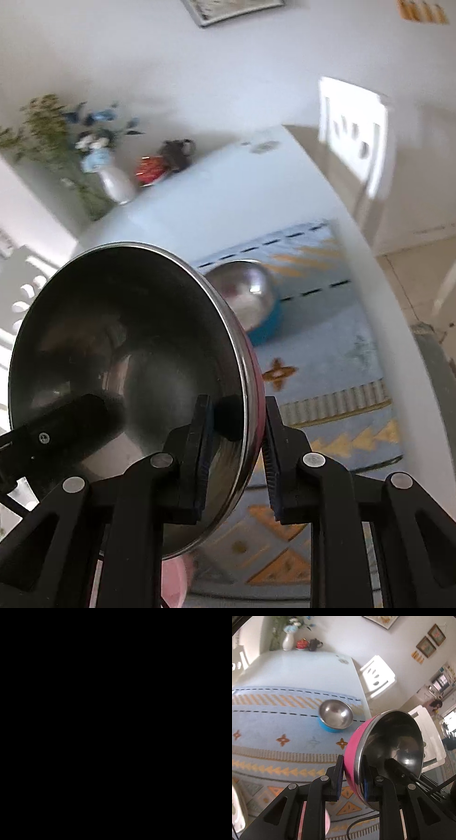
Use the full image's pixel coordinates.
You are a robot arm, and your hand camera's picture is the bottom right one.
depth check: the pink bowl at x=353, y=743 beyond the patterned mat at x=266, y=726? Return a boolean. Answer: false
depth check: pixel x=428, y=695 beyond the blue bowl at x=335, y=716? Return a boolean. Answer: true
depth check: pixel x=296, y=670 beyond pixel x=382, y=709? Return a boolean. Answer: false
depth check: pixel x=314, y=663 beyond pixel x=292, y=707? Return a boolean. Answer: true
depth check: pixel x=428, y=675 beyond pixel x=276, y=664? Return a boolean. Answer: true
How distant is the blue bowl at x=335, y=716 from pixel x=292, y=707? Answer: ~0.170m
